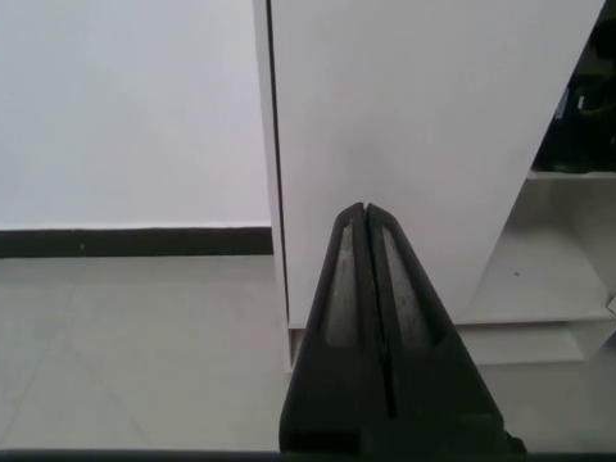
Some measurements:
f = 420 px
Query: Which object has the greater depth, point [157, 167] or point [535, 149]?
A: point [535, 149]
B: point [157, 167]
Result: B
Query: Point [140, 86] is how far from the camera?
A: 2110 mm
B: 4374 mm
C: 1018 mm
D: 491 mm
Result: D
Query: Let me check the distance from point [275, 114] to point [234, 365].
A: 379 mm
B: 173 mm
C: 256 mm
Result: A
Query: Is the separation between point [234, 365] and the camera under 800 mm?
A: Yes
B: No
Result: A
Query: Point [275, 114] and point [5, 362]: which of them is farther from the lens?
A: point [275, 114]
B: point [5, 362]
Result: B
